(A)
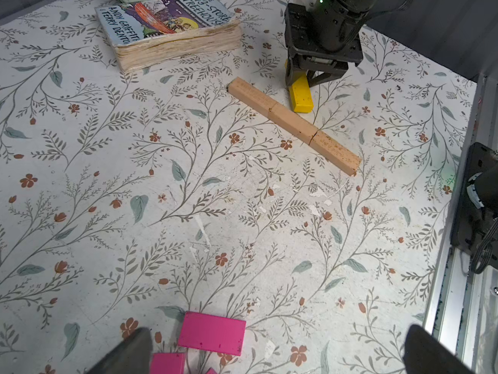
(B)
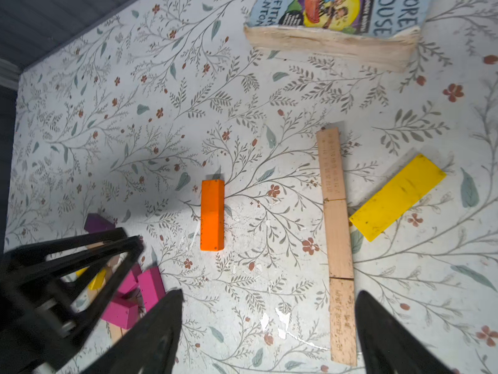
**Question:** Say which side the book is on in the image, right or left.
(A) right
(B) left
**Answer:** A

